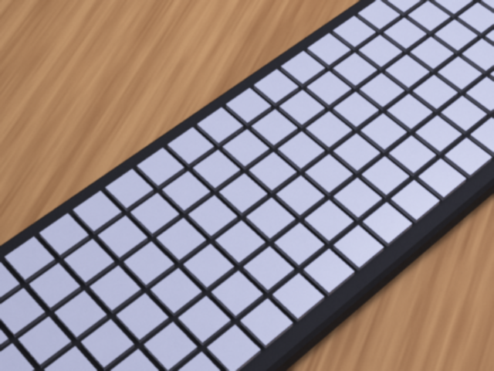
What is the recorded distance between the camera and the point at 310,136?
49.6 cm

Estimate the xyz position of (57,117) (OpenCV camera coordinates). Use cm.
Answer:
(-9.8, -3.5, 52.1)

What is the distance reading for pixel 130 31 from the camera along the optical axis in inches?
21.91

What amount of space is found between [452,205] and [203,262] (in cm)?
12.1

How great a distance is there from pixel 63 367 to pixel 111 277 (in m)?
0.047

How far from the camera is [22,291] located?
0.442 metres

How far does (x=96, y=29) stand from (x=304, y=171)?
6.10 inches

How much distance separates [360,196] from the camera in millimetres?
471

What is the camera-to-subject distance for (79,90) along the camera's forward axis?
0.532 meters

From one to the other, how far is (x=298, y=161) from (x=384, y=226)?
0.053 metres

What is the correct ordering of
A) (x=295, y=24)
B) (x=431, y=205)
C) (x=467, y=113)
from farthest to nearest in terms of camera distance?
(x=295, y=24), (x=467, y=113), (x=431, y=205)

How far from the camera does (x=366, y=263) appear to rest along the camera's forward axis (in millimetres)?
453

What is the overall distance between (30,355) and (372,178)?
0.177m

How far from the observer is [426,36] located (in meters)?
0.535

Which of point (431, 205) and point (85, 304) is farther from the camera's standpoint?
point (431, 205)

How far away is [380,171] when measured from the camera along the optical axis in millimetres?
480

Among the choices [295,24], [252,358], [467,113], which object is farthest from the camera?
[295,24]

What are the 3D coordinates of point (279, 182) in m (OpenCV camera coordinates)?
(0.016, -0.001, 0.476)

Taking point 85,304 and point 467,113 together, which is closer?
point 85,304

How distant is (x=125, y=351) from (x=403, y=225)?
5.46 inches

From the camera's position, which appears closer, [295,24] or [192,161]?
[192,161]

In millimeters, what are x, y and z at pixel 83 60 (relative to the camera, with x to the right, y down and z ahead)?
(-88, -67, 544)

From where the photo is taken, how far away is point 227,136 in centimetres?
49.2
